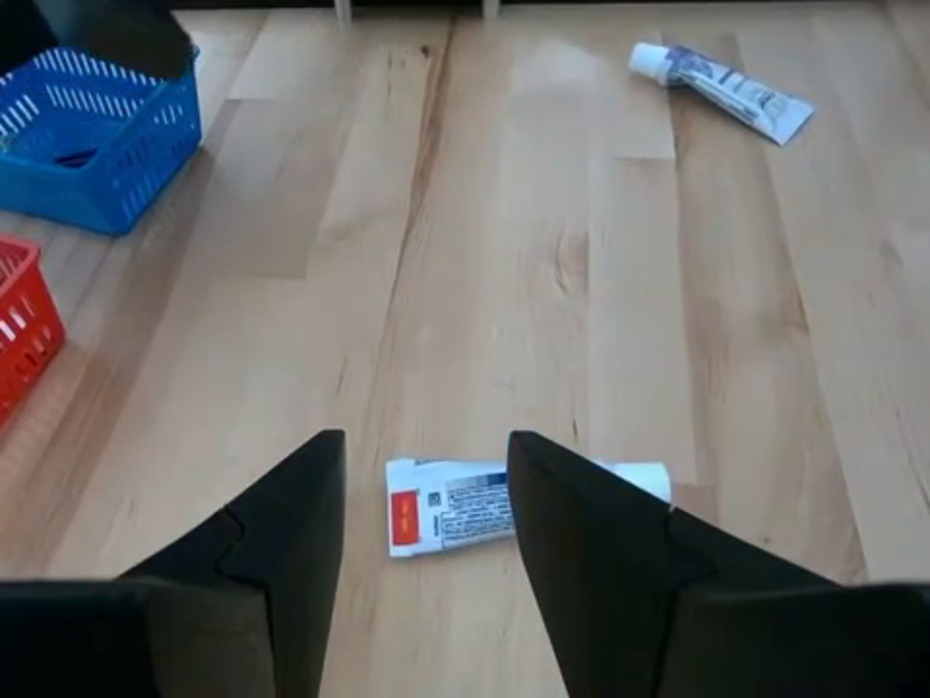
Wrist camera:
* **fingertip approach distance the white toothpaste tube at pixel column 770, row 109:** 10.7 inches
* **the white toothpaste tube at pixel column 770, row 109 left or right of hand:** right
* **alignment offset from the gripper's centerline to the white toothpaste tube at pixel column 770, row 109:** right: 8.2 inches, then up: 2.6 inches
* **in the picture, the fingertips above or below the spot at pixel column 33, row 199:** below
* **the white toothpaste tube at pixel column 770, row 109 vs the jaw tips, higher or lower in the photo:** higher
